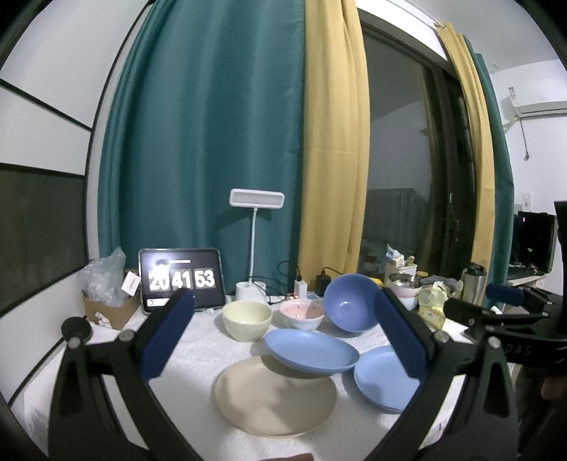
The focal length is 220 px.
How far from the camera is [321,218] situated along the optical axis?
0.69 m

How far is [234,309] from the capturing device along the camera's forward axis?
0.52 metres

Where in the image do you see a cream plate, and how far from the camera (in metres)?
(275, 397), 0.285 metres

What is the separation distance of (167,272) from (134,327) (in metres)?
0.19

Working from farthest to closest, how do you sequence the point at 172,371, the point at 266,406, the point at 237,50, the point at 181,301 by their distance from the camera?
the point at 237,50
the point at 172,371
the point at 266,406
the point at 181,301

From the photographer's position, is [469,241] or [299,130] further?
[469,241]

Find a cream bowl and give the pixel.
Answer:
(247, 319)

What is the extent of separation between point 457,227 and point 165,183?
4.851ft

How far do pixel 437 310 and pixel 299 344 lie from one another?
0.40m

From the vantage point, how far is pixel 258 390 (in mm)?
299

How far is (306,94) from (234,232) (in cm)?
52.5

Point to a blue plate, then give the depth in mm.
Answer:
(312, 349), 436 mm

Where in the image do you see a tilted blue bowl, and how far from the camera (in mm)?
[351, 307], 571 mm

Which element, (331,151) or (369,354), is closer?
(369,354)

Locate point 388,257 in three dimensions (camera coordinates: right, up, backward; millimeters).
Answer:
(400, -106, -750)

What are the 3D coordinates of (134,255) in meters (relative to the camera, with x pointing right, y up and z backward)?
(-0.484, -0.087, -0.593)

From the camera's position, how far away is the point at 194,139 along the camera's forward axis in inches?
23.79

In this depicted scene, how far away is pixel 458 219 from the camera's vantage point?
3.311 ft

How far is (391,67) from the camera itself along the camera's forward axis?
46.36 inches

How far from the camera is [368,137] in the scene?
0.67 m

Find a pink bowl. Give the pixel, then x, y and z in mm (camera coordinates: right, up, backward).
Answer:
(302, 313), at (57, -237, -581)

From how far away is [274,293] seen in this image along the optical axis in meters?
0.73
